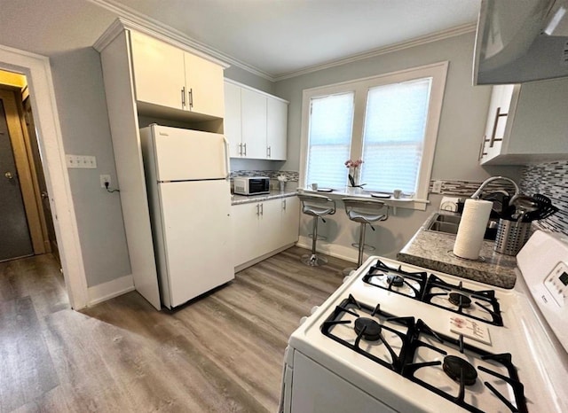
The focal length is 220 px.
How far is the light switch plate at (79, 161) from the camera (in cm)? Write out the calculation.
Edges: (65, 161), (96, 162)
True size ≈ 27.3 cm
Apparent size = √((96 - 65)² + (162 - 161)²) = 31 px
Depth = focal length × true size / apparent size = 220 × 27.3 / 31 = 193.7 cm
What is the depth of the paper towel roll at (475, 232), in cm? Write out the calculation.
Edges: (480, 199), (465, 259)
True size ≈ 28.3 cm
Apparent size = √((480 - 465)² + (259 - 199)²) = 62 px
Depth = focal length × true size / apparent size = 220 × 28.3 / 62 = 100.4 cm
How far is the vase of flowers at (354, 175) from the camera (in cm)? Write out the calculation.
Edges: (351, 159), (354, 187)
True size ≈ 38.9 cm
Apparent size = √((354 - 351)² + (187 - 159)²) = 28 px
Depth = focal length × true size / apparent size = 220 × 38.9 / 28 = 305.6 cm
